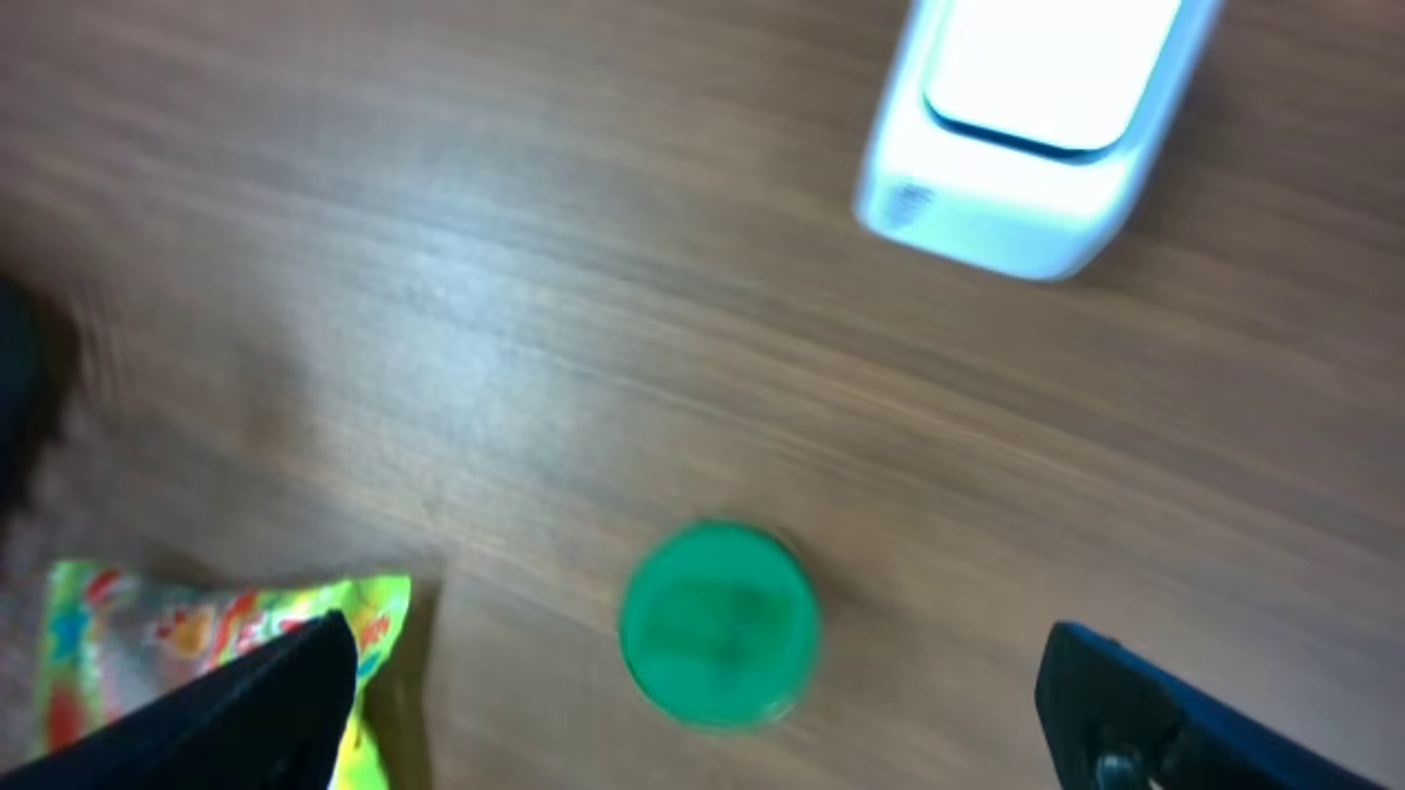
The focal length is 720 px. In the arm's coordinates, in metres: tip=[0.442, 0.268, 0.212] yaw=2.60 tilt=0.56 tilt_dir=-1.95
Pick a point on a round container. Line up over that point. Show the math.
Round container: at (718, 613)
Going straight down, the gripper lands at: (741, 552)
Gap right in the picture ≈ -0.008 m
Gap up in the picture ≈ -0.020 m
Picture right, in the arm's axes = (cos(yaw), sin(yaw)) = (cos(2.60), sin(2.60)) = (-0.857, 0.516)
Picture up, in the arm's axes = (-sin(yaw), cos(yaw)) = (-0.516, -0.857)
Move = gap right × picture right + gap up × picture up = -0.008 × (-0.857, 0.516) + (-0.020) × (-0.516, -0.857) = (0.017, 0.013) m
New position = tip + move = (0.442, 0.268) + (0.017, 0.013) = (0.459, 0.281) m
Length of the move = √(0.017² + 0.013²) = 0.021 m
Already lined up (within 0.02 m)? 0.021 ≥ 0.02, so no
